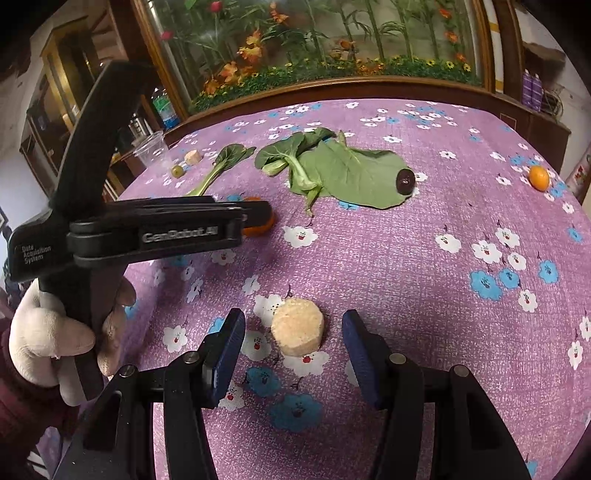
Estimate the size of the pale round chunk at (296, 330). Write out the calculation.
Real span ≈ 3.2 cm
Endpoints: (292, 356), (303, 298)
Span in pixels = sqrt((303 - 292)^2 + (356 - 298)^2) = 59 px
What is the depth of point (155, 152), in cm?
36.5
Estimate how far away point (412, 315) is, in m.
0.115
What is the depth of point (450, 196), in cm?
16.7
